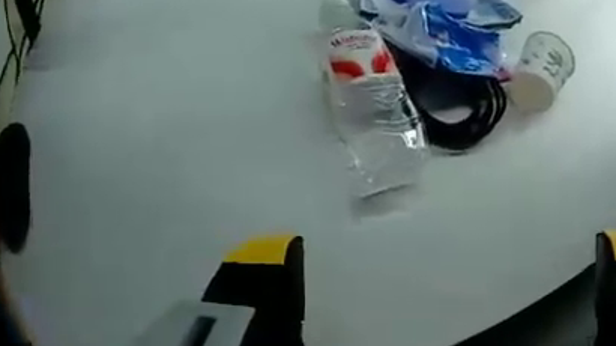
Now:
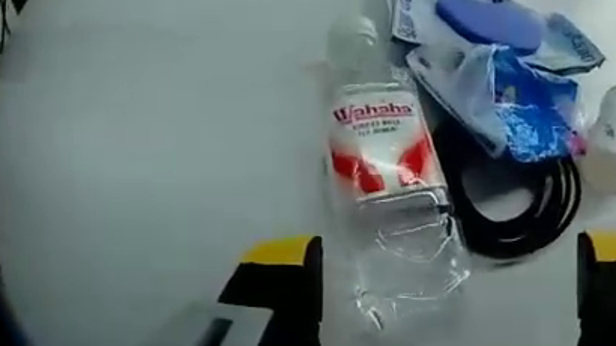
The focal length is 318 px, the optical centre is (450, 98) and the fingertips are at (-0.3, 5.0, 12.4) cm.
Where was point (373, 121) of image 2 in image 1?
[355, 43]
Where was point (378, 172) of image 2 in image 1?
[363, 69]
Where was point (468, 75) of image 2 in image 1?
[410, 25]
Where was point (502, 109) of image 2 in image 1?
[437, 44]
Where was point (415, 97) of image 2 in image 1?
[379, 36]
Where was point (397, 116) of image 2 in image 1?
[369, 41]
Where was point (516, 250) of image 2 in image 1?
[462, 144]
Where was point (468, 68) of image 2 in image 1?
[410, 21]
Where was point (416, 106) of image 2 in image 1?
[381, 39]
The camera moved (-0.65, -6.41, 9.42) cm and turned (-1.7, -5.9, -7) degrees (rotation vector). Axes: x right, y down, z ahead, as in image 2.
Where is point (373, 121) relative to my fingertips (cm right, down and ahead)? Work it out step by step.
Match in image 1: (355, 43)
Lens distortion: small
With the camera's turn undone = (355, 43) rotated by (1.7, 5.9, 7) degrees = (397, 26)
Parallax in y = 26 - 121 = -95 px
Pixels from centre = 26 - 98 = -72 px
Depth = (focal length × move down - pixels from centre × move ahead) / parallax = (318 × (-6.41) - (-72) × 9.42) / (-95) = (-2038.38 - (-678.24)) / (-95) = -1360.14 / (-95) = 14.3 cm
Right of the camera = (x - centre x) × depth / focal length = (373 - 450) × 14.3 / 318 = -3.5 cm
Down from the camera = (y - centre y) × depth / focal length = (121 - 98) × 14.3 / 318 = 1.0 cm
From the fingertips = (right, down, depth) - fingertips = (-3.5, 1.0, 14.3) - (-0.3, 5.0, 12.4) = (-3.2, -4.0, 1.9) cm
Between the fingers? no
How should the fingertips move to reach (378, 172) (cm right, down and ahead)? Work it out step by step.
Match in image 1: (363, 69)
Lens distortion: small
With the camera's turn undone = (363, 69) rotated by (1.7, 5.9, 7) degrees = (402, 52)
Parallax in y = 52 - 172 = -120 px
Pixels from centre = 52 - 98 = -46 px
Depth = (focal length × move down - pixels from centre × move ahead) / parallax = (318 × (-6.41) - (-46) × 9.42) / (-120) = (-2038.38 - (-433.32)) / (-120) = -1605.06 / (-120) = 13.4 cm
Right of the camera = (x - centre x) × depth / focal length = (378 - 450) × 13.4 / 318 = -3.0 cm
Down from the camera = (y - centre y) × depth / focal length = (172 - 98) × 13.4 / 318 = 3.1 cm
From the fingertips = (right, down, depth) - fingertips = (-3.0, 3.1, 13.4) - (-0.3, 5.0, 12.4) = (-2.7, -1.9, 1.0) cm
Between the fingers? no
